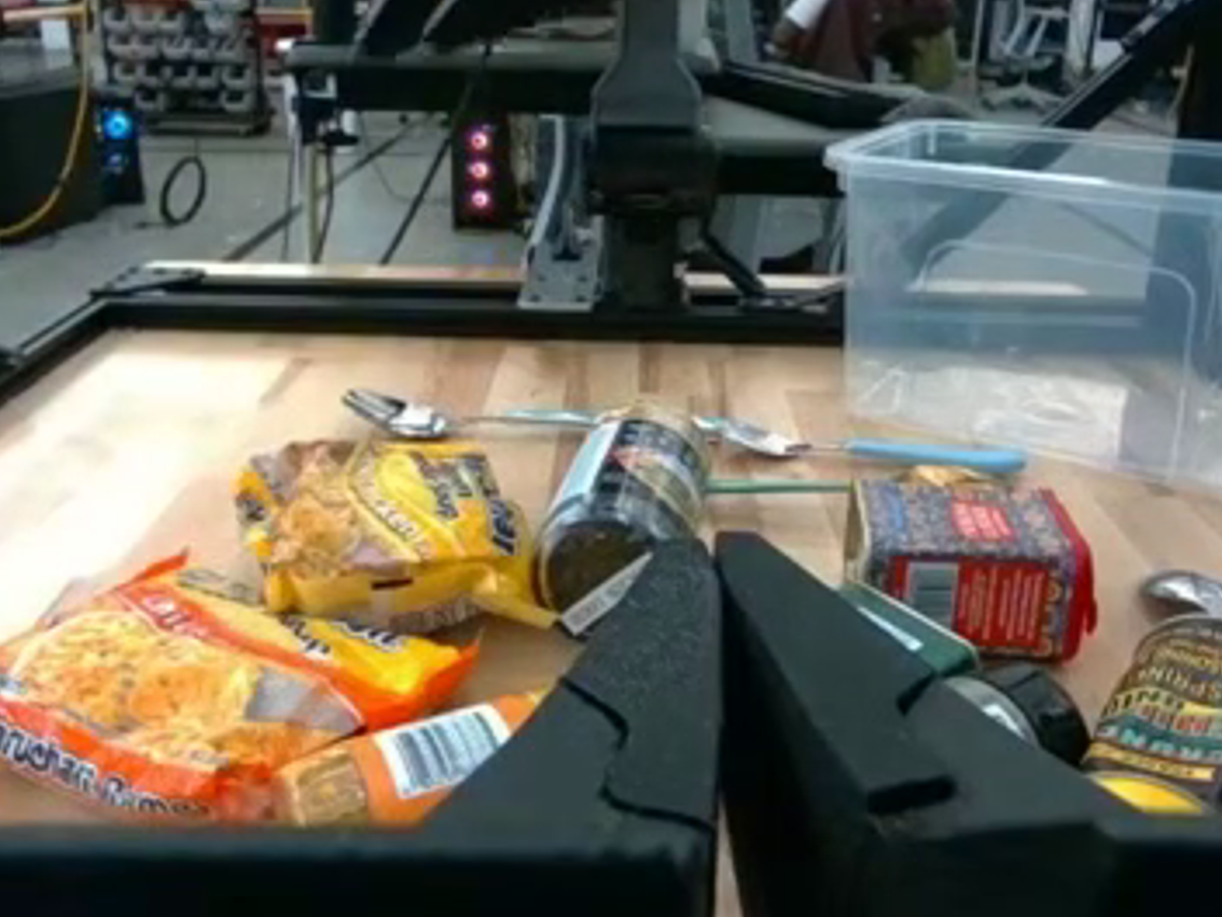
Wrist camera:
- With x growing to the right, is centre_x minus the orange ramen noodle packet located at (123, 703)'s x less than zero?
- No.
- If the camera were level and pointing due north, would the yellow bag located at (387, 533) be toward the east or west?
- West.
